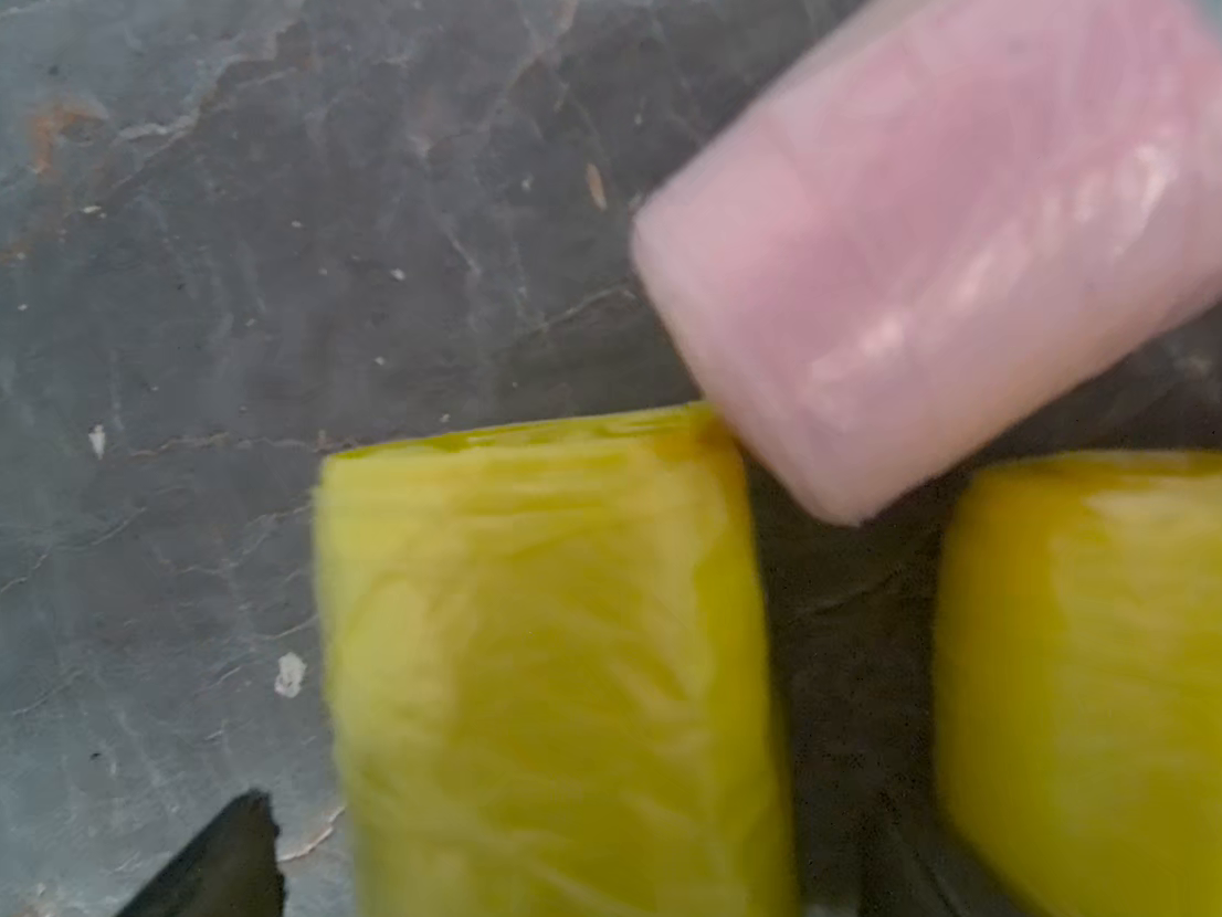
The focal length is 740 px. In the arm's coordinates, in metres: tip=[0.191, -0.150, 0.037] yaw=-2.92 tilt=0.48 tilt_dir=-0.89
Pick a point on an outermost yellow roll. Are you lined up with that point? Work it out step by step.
Outermost yellow roll: pixel (559, 727)
Going straight down, the gripper lands at: (558, 843)
Error right in the picture ~ 0.004 m
Error up in the picture ~ 0.023 m
Picture right, in the arm's axes = (cos(yaw), sin(yaw)) = (cos(-2.92), sin(-2.92)) = (-0.976, -0.220)
Picture up, in the arm's axes = (-sin(yaw), cos(yaw)) = (0.220, -0.976)
Move = error right * picture right + error up * picture up = 0.004 * (-0.976, -0.220) + 0.023 * (0.220, -0.976) = (0.001, -0.023) m
New position = tip + move = (0.191, -0.150) + (0.001, -0.023) = (0.192, -0.173) m
Distance to move = sqrt(0.001**2 + (-0.023)**2) = 0.023 m
Lined up (within 0.02 m)? 0.023 >= 0.02, so no
